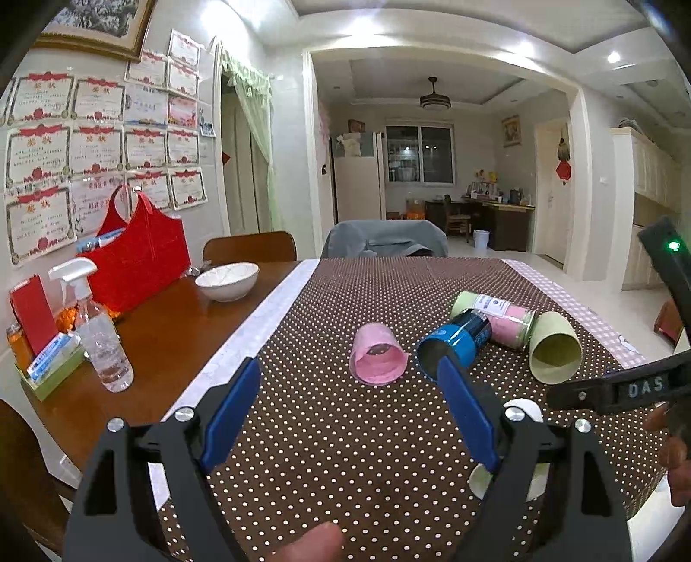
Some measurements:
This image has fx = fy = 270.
The point at column 210, row 412 and the point at column 225, row 350: which of them is farther from the lens?

point at column 225, row 350

Do you think the point at column 472, row 471 or the point at column 340, row 435 is closer to the camera?

point at column 472, row 471

Where along the depth axis is the point at column 248, row 249, counting from the camera? Answer in cm.

102.7

